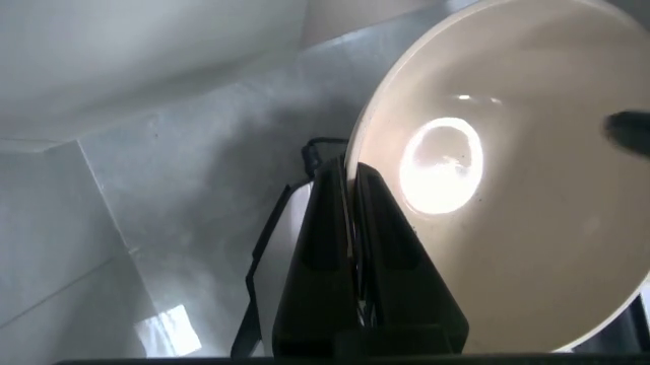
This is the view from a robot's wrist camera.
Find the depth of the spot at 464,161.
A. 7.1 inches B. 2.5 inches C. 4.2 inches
A. 7.1 inches

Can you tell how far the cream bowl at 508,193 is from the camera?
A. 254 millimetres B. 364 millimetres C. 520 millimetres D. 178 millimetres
D. 178 millimetres

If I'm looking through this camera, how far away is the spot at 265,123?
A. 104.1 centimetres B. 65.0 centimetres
B. 65.0 centimetres

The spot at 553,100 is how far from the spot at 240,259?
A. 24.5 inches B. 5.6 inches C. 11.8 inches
A. 24.5 inches

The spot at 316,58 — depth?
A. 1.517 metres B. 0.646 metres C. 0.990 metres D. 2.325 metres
B. 0.646 metres

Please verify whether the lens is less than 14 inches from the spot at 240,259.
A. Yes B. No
B. No

